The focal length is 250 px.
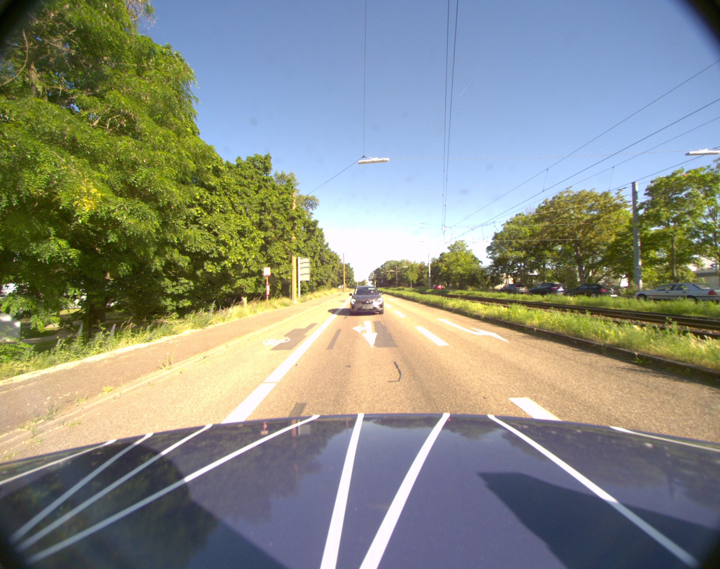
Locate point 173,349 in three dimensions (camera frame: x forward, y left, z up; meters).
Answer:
(7.24, 5.39, -1.76)

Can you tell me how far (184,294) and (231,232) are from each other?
3240mm

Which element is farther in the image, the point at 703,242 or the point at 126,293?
the point at 703,242

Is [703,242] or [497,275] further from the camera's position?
[497,275]

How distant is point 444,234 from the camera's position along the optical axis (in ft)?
73.7

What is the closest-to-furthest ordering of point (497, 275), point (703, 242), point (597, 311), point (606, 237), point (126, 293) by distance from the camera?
point (126, 293)
point (597, 311)
point (703, 242)
point (606, 237)
point (497, 275)

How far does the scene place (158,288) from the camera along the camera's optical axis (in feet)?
29.0

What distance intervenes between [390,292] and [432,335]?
3726cm

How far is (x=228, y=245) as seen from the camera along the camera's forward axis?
9.84 m

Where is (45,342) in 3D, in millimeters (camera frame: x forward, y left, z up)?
(14691, 18353, -3207)

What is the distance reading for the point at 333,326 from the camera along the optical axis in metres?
11.0

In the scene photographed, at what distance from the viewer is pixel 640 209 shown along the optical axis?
23190 millimetres

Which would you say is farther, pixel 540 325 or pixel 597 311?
pixel 597 311

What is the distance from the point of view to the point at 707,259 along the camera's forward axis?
22.2 m

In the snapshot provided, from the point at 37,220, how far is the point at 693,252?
44492 mm

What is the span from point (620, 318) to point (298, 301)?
2285 centimetres

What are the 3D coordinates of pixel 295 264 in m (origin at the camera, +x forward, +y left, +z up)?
(24.70, 6.48, 2.27)

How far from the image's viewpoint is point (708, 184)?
67.3ft

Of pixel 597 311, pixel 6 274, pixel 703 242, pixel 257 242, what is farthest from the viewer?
pixel 703 242

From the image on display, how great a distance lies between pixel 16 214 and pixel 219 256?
16.5 ft

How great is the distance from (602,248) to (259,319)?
1777 inches

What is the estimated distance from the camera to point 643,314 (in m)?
11.4

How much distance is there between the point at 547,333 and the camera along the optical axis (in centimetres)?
706
